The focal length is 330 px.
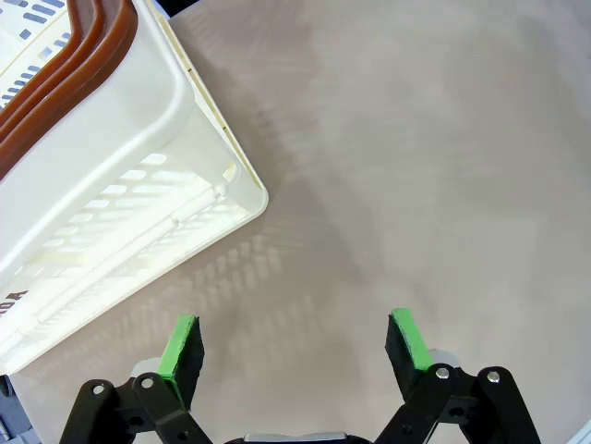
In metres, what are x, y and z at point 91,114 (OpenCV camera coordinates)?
(-0.053, -0.030, 0.073)

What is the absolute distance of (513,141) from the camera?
243 millimetres

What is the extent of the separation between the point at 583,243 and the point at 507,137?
0.12 meters

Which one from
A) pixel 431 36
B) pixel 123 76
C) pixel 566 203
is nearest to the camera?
pixel 123 76

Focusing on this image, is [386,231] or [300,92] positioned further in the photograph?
[300,92]

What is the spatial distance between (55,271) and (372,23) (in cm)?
32.2

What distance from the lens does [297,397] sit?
9.50 inches

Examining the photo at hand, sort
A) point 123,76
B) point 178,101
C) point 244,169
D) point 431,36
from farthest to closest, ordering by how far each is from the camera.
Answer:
1. point 431,36
2. point 244,169
3. point 178,101
4. point 123,76

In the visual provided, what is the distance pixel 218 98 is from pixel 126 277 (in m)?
0.17

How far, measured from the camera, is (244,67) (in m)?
0.28

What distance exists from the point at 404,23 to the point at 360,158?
0.15 meters

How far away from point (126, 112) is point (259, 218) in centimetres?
18.2

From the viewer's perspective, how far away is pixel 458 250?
0.788 ft

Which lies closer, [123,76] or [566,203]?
[123,76]

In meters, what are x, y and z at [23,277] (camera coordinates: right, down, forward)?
(-0.142, 0.026, 0.133)

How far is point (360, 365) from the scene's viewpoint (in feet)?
0.78

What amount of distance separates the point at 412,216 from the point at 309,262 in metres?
0.09

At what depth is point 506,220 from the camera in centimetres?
23.8

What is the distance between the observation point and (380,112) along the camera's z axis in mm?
260

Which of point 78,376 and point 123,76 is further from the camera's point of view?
point 78,376

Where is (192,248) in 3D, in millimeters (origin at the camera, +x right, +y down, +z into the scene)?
(-77, 15, 246)

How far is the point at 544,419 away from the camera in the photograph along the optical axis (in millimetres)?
210

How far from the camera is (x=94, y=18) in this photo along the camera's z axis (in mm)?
61
